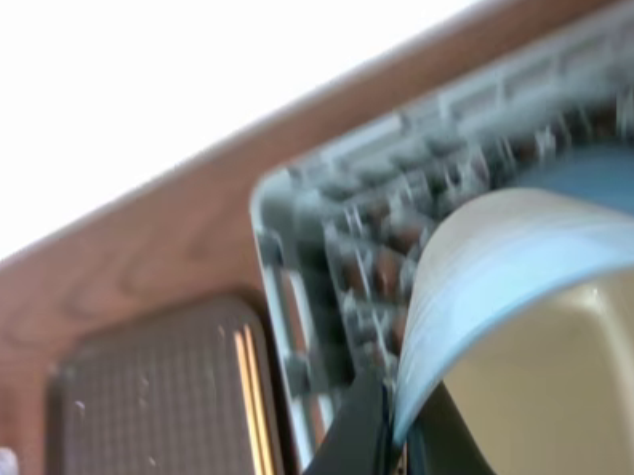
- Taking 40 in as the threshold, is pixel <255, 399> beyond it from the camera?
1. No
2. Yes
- 1
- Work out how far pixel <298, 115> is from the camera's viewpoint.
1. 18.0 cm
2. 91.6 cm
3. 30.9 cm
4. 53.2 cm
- 4
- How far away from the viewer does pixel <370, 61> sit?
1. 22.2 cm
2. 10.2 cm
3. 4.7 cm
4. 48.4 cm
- 4
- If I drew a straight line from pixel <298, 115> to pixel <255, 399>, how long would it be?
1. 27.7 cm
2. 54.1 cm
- 1
